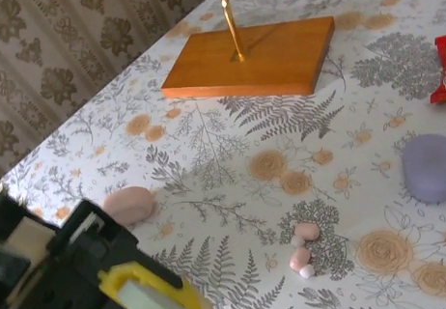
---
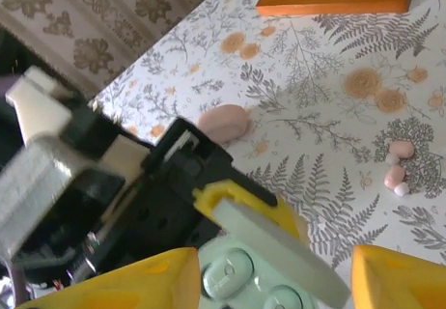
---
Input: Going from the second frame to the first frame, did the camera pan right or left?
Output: right
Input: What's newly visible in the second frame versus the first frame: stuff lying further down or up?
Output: down
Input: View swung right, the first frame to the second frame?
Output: no
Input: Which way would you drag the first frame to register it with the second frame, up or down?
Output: up
